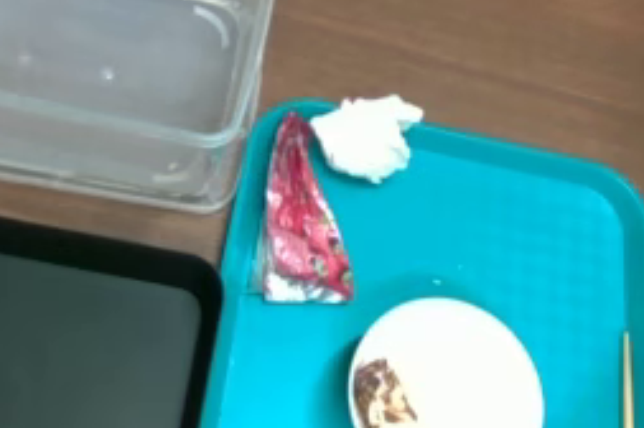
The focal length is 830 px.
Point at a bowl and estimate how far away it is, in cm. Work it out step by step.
Location: (446, 406)
Opposite edges: (350, 401), (543, 401)
Size in the image = 543 − 350 = 193 px
Physical size ≈ 12.1 cm
Distance = focal length × physical size / size in the image = 830 × 12.1 / 193 = 52.0 cm
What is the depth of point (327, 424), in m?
0.515
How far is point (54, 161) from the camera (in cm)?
52.7
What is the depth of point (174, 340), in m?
0.514
